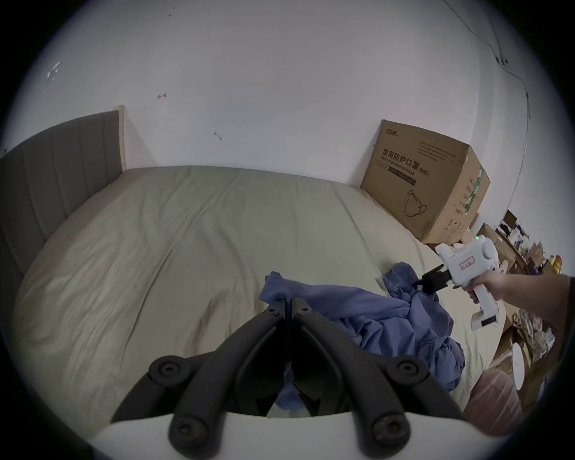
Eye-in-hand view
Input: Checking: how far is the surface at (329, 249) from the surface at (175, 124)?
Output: ~91.8cm
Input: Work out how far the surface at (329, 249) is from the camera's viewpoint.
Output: That's 42.9cm.
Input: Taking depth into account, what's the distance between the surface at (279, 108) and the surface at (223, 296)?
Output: The distance is about 85.8cm.
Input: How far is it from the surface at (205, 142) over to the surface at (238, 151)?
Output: 18.6cm or so.
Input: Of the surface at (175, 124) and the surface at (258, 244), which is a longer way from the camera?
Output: The surface at (175, 124) is farther.
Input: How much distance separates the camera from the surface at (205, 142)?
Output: Around 73.2cm.
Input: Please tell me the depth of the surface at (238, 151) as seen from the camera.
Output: Somewhere near 80.7cm.
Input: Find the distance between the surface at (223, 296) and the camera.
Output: The camera is 26.3cm from the surface at (223, 296).
